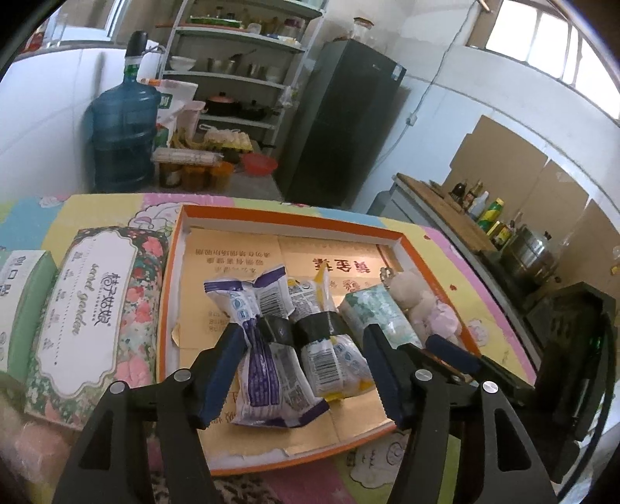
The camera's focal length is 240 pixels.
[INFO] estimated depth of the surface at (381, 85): 139.8 cm
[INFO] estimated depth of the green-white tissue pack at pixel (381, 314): 19.7 cm
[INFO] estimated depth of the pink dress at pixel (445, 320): 21.5 cm
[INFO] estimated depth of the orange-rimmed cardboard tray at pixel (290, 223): 27.2 cm
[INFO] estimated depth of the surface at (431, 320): 21.8 cm
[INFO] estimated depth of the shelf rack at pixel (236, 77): 128.8 cm
